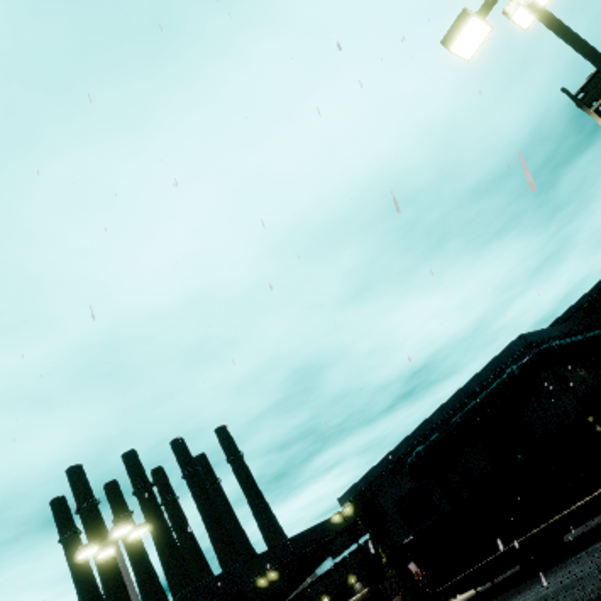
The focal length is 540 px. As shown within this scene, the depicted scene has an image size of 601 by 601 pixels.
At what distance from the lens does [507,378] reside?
32.5 m

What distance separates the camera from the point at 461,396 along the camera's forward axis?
35725mm

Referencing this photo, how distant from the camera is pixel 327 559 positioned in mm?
73914

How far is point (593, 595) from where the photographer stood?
16624 millimetres

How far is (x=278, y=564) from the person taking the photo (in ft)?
245

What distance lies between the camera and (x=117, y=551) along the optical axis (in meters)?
19.8

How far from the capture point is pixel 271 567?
243 ft

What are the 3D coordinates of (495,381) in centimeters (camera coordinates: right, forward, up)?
(1324, 3500, -548)

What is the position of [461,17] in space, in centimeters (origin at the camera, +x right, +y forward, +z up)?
(263, 847, 451)

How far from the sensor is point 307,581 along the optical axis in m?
68.7

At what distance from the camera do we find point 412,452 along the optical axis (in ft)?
133
